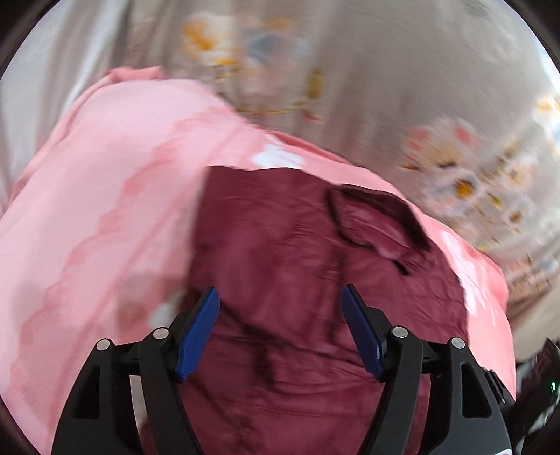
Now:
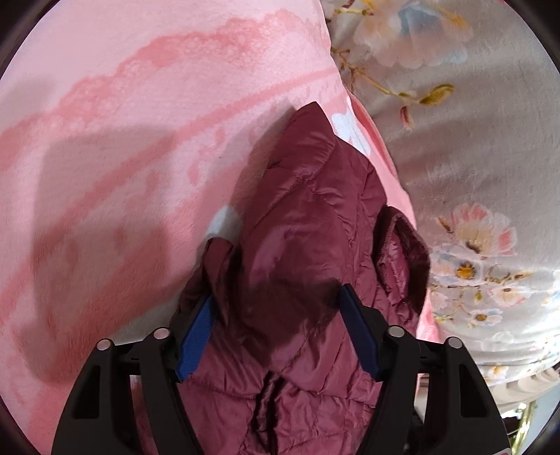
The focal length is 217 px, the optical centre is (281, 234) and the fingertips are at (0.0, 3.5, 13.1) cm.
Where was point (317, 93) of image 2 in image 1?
[229, 153]
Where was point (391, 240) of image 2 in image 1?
[356, 210]
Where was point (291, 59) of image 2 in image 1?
[199, 147]
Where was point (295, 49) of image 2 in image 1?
[198, 139]
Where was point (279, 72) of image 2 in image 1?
[195, 160]
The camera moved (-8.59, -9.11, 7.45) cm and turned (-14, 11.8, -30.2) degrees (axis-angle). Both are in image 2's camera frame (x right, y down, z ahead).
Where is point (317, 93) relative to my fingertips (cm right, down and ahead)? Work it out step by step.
Same point in image 1: (229, 153)
Lens distortion: too large to triangulate
Depth ≈ 20.6 cm
Right of the camera ≈ 4.1 cm
Down from the camera ≈ -16.0 cm
From the fingertips = (right, down, depth) − fingertips = (4.1, -16.0, 20.6) − (0.0, 3.5, 13.1) = (4.1, -19.5, 7.5) cm
If I closed now, would that point be between the fingertips? no
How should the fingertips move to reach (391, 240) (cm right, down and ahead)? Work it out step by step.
Same point in image 1: (356, 210)
Lens distortion: too large to triangulate
Depth ≈ 31.7 cm
Right of the camera ≈ 17.8 cm
Down from the camera ≈ 1.0 cm
From the fingertips = (right, down, depth) − fingertips = (17.8, 1.0, 31.7) − (0.0, 3.5, 13.1) = (17.8, -2.5, 18.6) cm
If I closed now, would that point be between the fingertips? no
